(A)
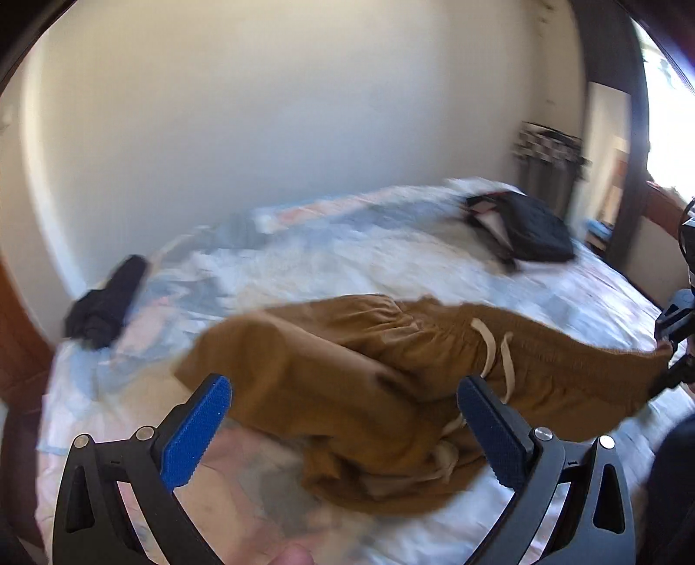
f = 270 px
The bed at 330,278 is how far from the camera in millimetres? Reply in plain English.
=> Maybe 566mm.
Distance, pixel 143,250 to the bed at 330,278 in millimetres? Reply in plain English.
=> Approximately 781mm.
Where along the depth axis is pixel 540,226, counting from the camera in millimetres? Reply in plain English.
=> Estimated at 620mm.
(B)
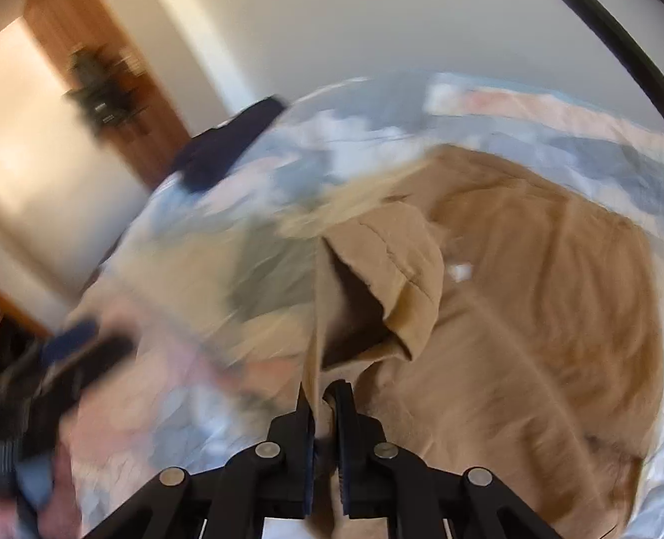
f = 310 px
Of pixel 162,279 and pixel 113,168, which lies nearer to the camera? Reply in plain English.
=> I'd say pixel 162,279.
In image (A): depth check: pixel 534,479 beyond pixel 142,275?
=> No
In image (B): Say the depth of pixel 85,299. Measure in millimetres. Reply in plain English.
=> The camera is 507mm from pixel 85,299.
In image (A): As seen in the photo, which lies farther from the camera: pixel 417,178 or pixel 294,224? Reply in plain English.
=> Pixel 417,178, by depth.
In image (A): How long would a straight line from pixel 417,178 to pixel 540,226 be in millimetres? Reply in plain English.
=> About 748mm apart.
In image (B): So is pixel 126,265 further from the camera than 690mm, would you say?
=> No
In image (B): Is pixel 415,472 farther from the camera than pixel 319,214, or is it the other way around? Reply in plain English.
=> Pixel 319,214 is more distant.
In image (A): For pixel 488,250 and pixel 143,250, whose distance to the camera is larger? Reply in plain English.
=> Pixel 143,250, by depth.
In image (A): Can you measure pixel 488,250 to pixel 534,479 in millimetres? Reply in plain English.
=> It comes to 703mm.
